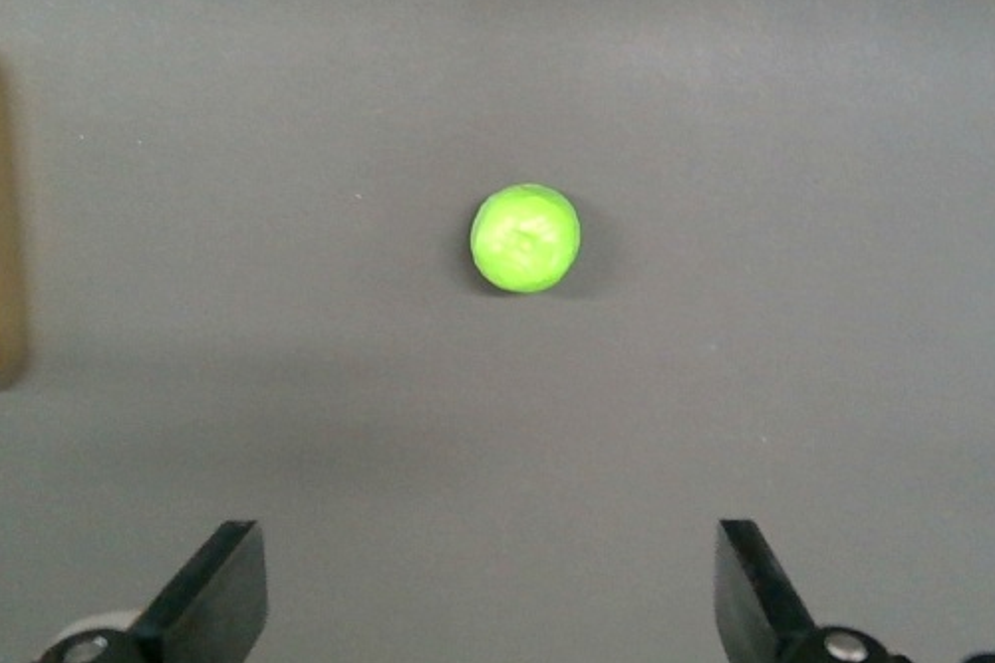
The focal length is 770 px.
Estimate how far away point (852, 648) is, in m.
0.103
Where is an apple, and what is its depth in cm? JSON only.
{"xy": [525, 235], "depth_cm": 50.5}
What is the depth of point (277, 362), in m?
0.591
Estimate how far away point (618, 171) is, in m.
0.567
